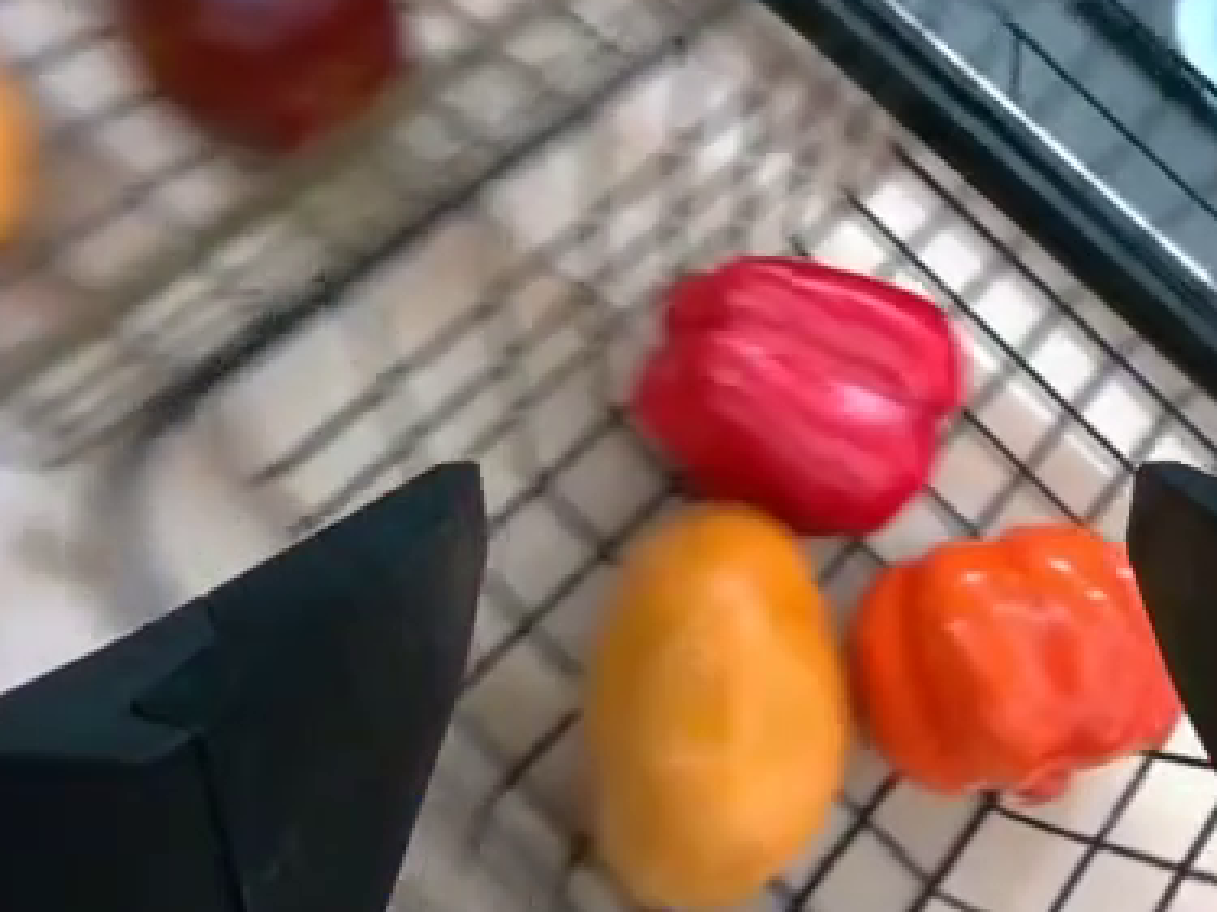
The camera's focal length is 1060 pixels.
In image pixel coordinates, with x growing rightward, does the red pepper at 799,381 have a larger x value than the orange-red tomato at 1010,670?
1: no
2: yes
1
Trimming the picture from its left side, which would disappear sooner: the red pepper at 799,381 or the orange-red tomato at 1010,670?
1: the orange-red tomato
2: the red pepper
2
